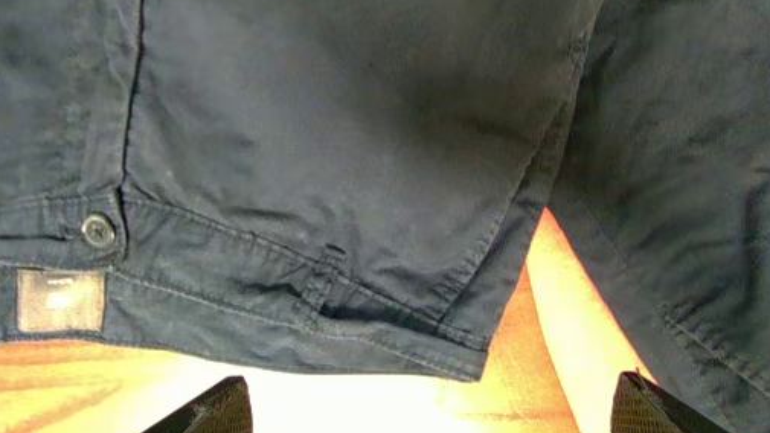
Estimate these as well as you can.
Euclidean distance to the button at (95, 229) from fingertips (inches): 8.8
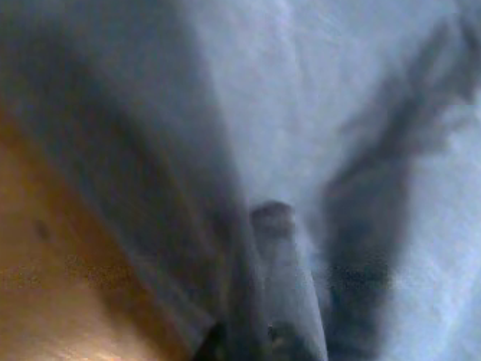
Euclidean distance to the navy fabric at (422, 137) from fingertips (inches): 5.0
